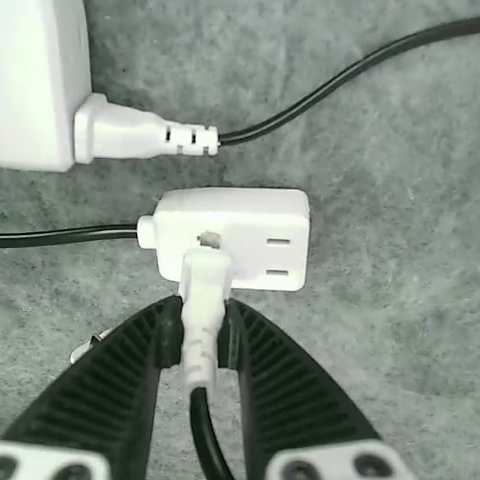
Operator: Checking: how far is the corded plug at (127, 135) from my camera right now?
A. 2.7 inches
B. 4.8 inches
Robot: B
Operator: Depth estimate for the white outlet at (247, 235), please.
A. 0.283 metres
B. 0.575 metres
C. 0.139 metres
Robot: C
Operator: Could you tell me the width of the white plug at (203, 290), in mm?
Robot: 11 millimetres
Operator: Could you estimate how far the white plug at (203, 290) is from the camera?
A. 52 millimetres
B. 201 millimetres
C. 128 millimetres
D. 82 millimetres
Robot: C
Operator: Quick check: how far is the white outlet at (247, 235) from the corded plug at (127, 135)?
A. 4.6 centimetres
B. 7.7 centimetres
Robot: A
